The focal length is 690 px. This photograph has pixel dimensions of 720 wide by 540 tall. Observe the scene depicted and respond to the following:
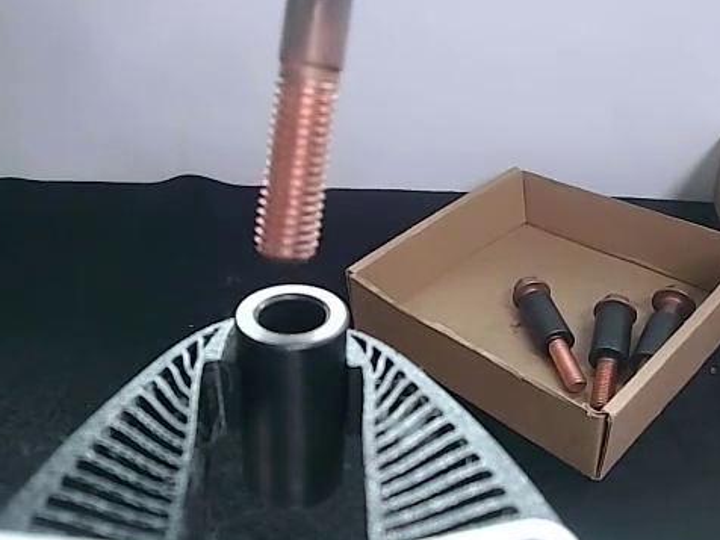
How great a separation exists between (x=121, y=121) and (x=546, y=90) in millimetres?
339

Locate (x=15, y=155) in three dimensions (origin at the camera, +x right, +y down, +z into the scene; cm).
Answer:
(-31.7, -10.6, 60.8)

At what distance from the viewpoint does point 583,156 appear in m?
0.485

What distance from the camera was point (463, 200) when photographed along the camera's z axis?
44.0 centimetres

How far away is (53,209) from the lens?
23.01 inches

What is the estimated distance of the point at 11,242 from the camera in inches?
21.41

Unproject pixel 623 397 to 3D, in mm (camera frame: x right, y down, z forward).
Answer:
(107, 52, 295)

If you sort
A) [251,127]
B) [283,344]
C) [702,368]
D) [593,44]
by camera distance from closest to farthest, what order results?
[283,344] < [702,368] < [593,44] < [251,127]

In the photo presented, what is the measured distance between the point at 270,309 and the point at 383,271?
0.268m

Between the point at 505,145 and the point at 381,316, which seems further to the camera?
the point at 505,145

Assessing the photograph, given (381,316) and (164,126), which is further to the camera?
(164,126)

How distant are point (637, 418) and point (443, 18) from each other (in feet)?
0.910

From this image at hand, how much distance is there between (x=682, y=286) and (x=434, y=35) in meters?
0.219

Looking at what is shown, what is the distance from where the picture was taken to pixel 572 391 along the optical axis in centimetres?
34.1

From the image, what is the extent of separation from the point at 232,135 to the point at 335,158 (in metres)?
0.087

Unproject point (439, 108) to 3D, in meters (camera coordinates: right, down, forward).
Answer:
(0.057, -0.116, 0.490)

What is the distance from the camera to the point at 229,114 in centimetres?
53.3

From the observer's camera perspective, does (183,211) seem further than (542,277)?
Yes

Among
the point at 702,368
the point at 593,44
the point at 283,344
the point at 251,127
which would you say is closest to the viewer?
the point at 283,344

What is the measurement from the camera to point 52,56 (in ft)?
1.770

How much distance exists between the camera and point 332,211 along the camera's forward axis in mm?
530

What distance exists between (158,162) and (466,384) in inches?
14.19

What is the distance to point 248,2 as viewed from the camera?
476 mm
